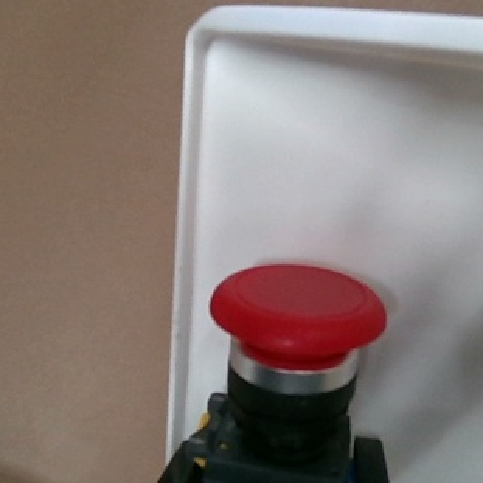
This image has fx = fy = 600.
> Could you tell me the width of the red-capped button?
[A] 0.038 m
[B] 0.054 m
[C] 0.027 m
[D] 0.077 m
[A] 0.038 m
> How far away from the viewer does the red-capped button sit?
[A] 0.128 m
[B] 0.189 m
[A] 0.128 m
